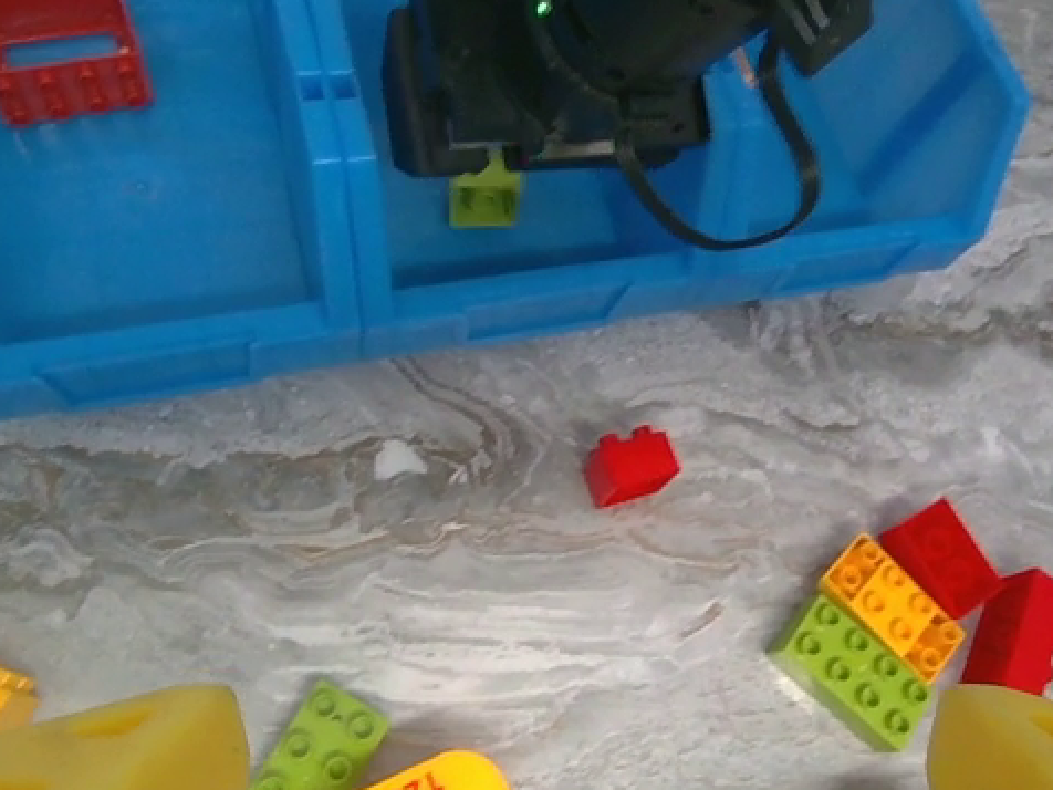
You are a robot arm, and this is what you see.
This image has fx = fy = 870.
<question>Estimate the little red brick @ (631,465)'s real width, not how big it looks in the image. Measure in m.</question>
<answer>Approximately 0.04 m.</answer>
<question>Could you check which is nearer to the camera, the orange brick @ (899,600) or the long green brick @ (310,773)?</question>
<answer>The closer one is the long green brick.</answer>
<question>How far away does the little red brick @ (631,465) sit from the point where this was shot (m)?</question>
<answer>Depth: 0.36 m.</answer>
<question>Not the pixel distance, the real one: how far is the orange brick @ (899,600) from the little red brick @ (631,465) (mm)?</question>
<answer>Approximately 134 mm.</answer>
